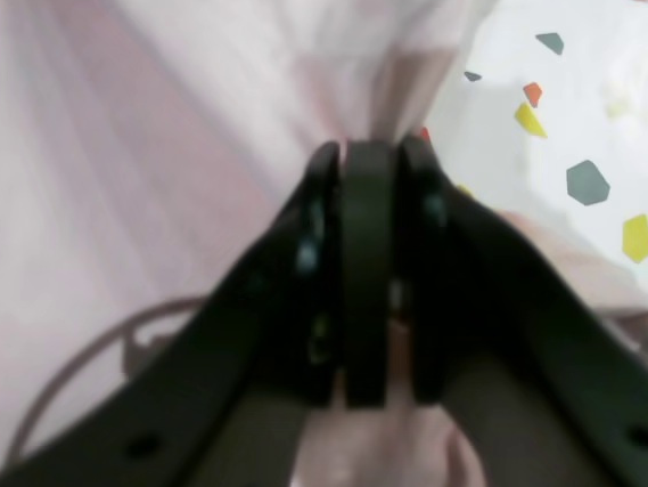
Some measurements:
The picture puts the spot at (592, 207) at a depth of 191 millimeters.
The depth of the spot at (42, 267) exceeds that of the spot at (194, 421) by 133 millimeters.
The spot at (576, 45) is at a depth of 194 millimeters.
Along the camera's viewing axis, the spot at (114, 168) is 197 millimeters out.
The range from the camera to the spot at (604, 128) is 192 millimeters.
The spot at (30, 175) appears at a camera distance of 198 millimeters.
